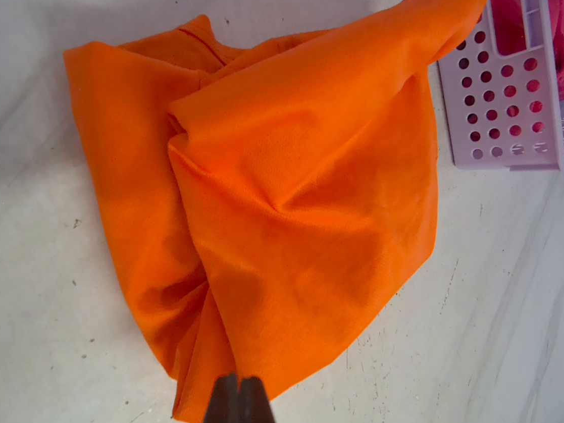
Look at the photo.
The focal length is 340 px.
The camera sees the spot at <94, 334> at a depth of 15.5 cm.
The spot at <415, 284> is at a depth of 30.9 cm.
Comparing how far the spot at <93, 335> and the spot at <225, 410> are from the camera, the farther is the spot at <93, 335>.
